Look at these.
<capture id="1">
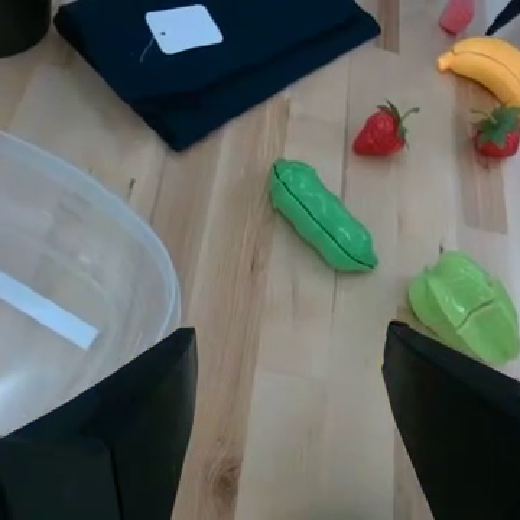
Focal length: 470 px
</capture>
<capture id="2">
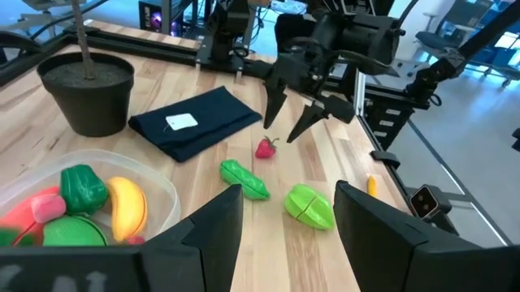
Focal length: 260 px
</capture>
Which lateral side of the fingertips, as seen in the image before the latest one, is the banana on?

right

